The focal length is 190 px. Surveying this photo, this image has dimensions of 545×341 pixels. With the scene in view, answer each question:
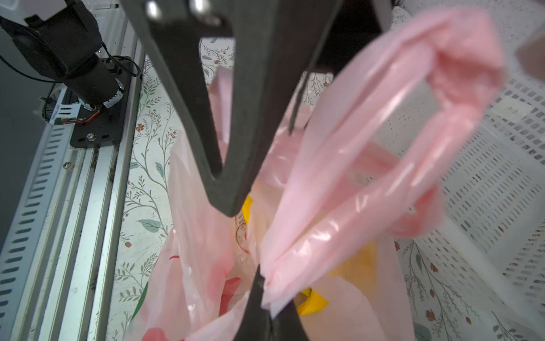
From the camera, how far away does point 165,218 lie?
0.889ft

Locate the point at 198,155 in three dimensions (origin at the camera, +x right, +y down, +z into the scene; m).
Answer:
(-0.029, -0.004, 0.077)

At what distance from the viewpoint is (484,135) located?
358mm

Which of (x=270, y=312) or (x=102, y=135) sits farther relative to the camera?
(x=102, y=135)

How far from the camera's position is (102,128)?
0.318 meters

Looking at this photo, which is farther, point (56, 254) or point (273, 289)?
point (56, 254)

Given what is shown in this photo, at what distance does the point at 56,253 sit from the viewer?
0.245 meters

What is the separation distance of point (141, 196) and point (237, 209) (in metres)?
0.269

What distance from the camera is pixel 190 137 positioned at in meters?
0.075

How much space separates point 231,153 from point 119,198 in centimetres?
30.6

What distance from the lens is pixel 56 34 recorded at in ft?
0.756

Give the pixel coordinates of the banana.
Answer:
(312, 301)

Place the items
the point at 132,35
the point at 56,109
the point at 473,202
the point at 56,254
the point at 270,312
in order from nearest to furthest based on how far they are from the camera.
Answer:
the point at 270,312, the point at 56,254, the point at 473,202, the point at 56,109, the point at 132,35

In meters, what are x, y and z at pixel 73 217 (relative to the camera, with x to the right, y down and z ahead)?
(-0.276, 0.066, 0.266)

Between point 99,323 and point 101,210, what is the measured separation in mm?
131

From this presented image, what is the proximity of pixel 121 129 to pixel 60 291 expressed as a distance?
22.0cm

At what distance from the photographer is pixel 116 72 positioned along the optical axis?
0.373m

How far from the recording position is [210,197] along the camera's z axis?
0.273 ft
